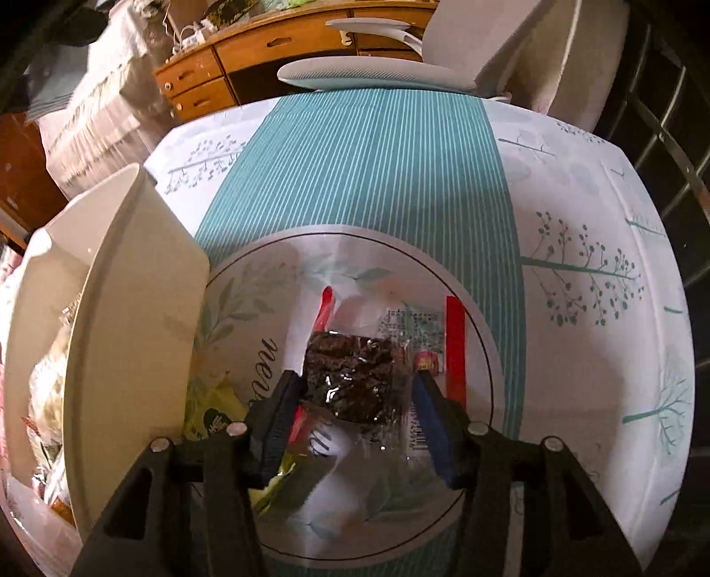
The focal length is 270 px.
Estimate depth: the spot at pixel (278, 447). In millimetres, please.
Roughly 78 mm from the viewpoint.
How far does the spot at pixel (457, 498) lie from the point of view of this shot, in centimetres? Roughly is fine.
The camera is 10 cm from the spot at pixel (457, 498).
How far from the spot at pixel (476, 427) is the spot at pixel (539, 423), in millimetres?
Straight line: 73 mm.
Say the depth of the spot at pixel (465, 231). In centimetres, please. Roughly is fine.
Maybe 15 cm.
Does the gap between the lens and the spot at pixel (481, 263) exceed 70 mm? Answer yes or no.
yes
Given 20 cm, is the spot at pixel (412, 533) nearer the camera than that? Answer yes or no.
yes
